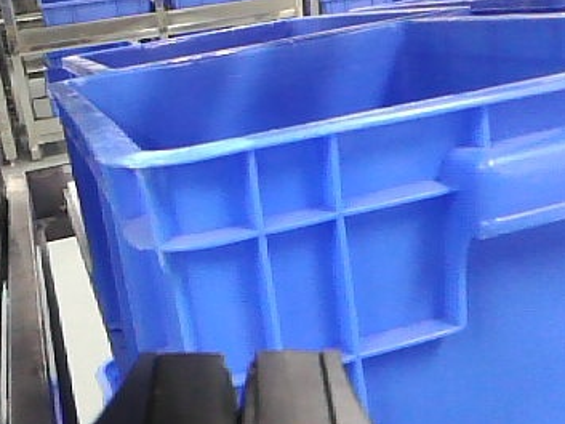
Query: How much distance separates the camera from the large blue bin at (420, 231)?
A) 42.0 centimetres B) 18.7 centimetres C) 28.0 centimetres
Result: C
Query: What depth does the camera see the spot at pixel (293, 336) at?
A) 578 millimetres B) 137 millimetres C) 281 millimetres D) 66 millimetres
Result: C
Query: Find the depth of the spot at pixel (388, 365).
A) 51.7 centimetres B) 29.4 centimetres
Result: B
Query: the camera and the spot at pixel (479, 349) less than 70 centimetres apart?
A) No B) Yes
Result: B
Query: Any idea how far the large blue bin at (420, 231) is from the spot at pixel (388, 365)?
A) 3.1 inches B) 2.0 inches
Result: B
